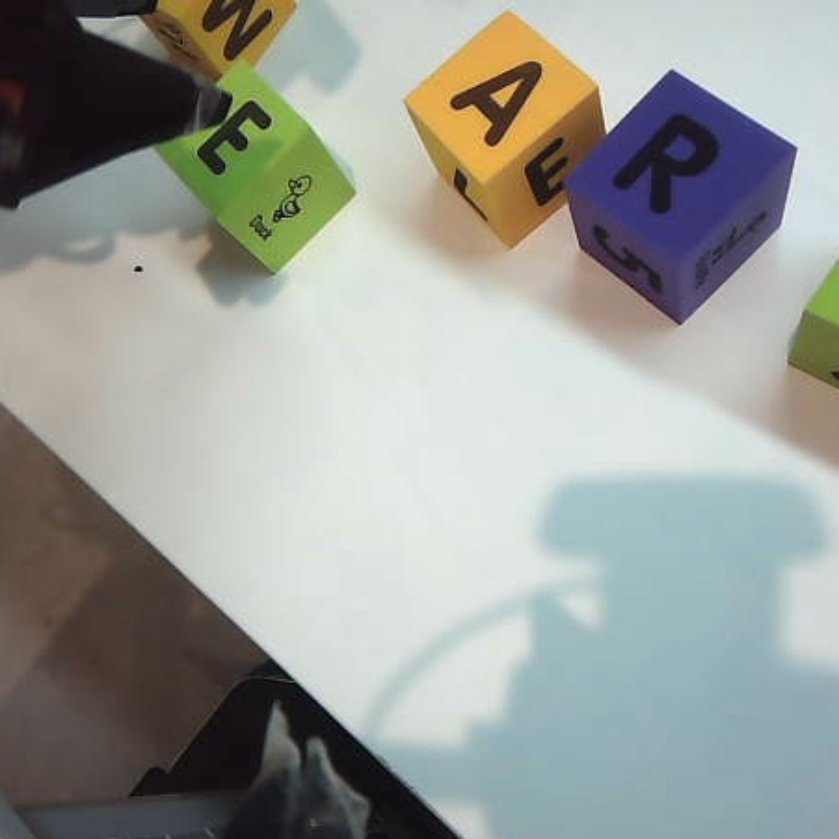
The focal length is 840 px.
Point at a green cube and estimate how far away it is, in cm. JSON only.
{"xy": [263, 172], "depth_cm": 32.7}
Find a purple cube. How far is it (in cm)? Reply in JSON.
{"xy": [679, 194], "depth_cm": 26.8}
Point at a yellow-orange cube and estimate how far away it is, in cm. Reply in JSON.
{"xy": [506, 116], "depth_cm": 29.5}
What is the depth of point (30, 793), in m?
1.359
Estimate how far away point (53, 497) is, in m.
1.471
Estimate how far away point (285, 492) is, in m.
0.347
